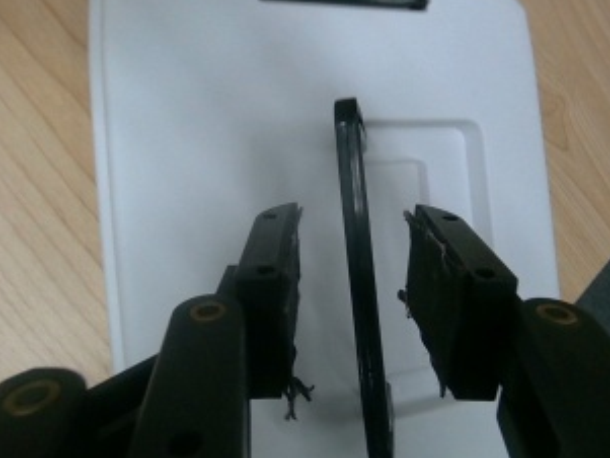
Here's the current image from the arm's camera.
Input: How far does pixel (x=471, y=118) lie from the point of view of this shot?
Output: 17.9 centimeters.
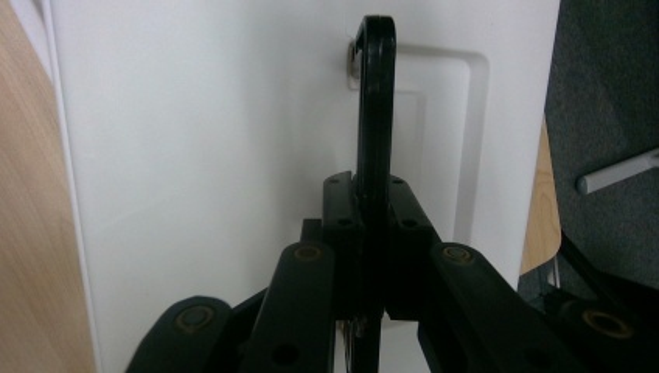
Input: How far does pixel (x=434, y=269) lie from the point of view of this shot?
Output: 7.2 centimeters.
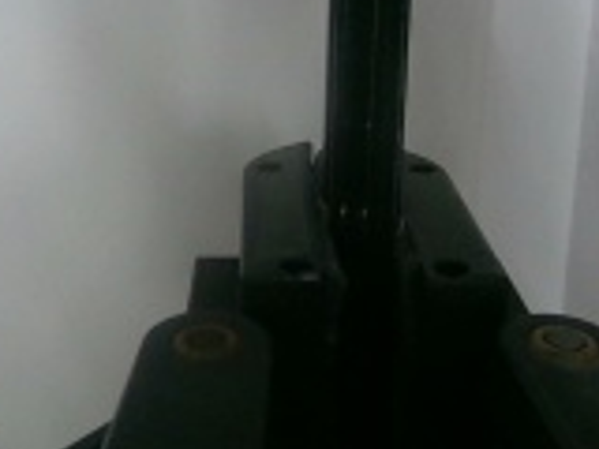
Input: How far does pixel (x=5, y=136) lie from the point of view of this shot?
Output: 17.2 centimeters.
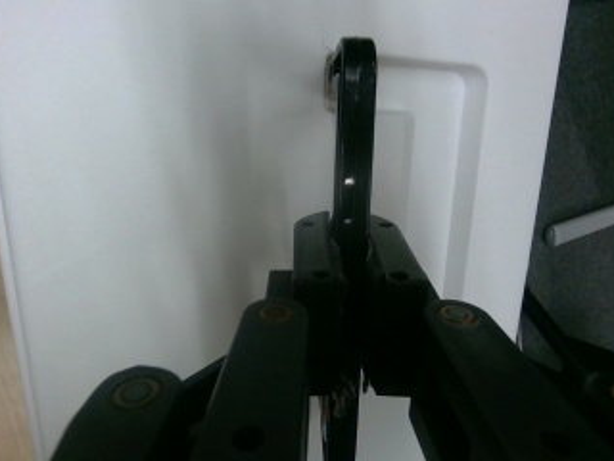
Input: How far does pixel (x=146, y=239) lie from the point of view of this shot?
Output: 19.1 centimeters.
